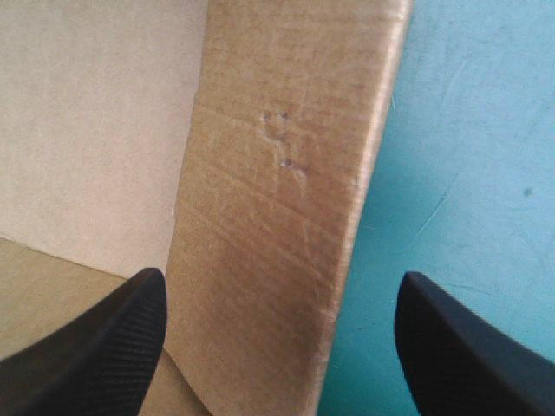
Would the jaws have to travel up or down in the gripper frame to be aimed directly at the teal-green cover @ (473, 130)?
Up.

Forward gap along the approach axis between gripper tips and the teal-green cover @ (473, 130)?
10.1 cm.

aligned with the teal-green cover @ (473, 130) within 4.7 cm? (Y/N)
N.

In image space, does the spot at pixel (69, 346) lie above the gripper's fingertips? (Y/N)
N.

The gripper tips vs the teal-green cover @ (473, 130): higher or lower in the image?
Lower.

